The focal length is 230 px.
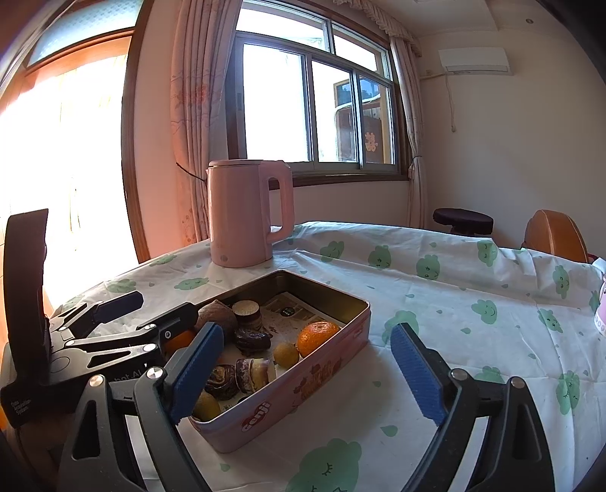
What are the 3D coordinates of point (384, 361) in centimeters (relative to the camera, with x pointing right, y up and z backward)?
(7.9, -10.1, -20.9)

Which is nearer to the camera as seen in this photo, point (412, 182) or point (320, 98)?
point (320, 98)

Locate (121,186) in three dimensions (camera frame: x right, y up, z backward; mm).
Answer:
(-854, 348, -787)

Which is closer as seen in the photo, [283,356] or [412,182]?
[283,356]

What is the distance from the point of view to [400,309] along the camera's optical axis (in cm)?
28.4

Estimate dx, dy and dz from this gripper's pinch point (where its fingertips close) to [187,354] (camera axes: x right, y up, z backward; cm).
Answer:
(-5.1, -0.3, 4.6)

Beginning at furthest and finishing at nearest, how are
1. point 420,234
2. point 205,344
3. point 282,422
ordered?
1. point 420,234
2. point 282,422
3. point 205,344

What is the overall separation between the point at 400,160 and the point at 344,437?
2.401 metres

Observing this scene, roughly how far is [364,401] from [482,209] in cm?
248.3

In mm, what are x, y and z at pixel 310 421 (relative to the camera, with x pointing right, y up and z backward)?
(4, -128, -154)

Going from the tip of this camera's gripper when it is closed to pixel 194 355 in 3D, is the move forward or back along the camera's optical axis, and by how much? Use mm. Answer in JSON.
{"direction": "back", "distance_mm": 46}

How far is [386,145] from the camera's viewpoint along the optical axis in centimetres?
200.7

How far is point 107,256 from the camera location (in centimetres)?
81.6

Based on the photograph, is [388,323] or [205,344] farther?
[388,323]

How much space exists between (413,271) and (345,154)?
1597 mm

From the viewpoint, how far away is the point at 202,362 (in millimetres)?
86

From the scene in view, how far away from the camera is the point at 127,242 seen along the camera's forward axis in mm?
877

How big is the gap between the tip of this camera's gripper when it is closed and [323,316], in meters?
0.164

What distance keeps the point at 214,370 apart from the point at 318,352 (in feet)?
0.308

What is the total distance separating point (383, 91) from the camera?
1785 mm

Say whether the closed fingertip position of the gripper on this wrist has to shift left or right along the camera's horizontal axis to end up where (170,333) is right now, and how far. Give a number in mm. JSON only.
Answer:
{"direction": "left", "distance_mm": 87}

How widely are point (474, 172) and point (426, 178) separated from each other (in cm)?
54.5

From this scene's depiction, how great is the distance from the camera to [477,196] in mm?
1818

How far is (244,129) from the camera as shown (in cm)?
107.8

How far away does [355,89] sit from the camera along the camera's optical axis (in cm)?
152.1

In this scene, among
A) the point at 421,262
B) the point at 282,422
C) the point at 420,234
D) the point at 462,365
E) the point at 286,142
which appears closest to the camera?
the point at 282,422

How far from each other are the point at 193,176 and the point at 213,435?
1.015m
